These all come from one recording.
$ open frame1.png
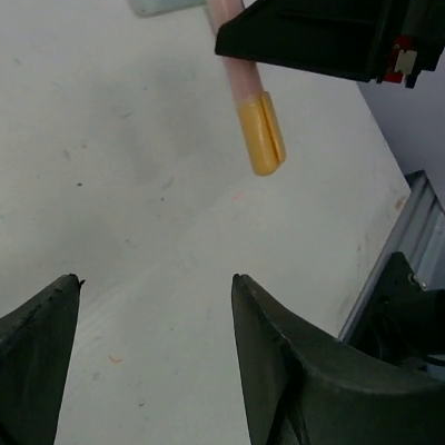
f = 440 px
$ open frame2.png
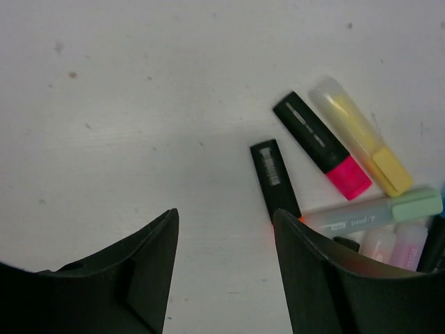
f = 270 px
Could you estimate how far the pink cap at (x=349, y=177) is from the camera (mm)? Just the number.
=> 230
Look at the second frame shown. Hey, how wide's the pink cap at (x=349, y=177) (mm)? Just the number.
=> 26
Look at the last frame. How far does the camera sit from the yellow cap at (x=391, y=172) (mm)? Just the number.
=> 227
